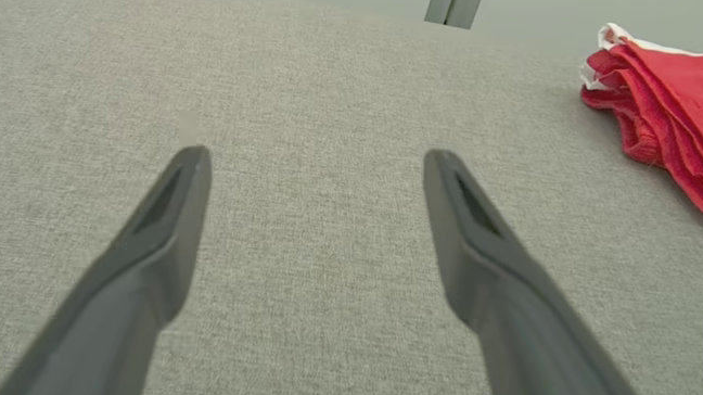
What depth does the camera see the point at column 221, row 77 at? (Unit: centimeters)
The distance between the lens and the point at column 221, row 77 is 32.9 centimetres.

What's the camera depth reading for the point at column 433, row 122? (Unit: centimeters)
The point at column 433, row 122 appears at a camera distance of 33.9 centimetres.

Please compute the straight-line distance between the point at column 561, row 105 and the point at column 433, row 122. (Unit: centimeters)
Taking depth into account, the point at column 561, row 105 and the point at column 433, row 122 are 11.9 centimetres apart.

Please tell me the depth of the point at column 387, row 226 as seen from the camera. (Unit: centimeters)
The point at column 387, row 226 is at a depth of 26.5 centimetres.

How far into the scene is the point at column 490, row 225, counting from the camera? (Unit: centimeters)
The estimated depth of the point at column 490, row 225 from the camera is 8.9 centimetres.

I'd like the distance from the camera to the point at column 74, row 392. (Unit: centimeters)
The point at column 74, row 392 appears at a camera distance of 6.2 centimetres.

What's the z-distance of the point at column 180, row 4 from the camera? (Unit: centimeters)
The camera depth at the point at column 180, row 4 is 40.8 centimetres.

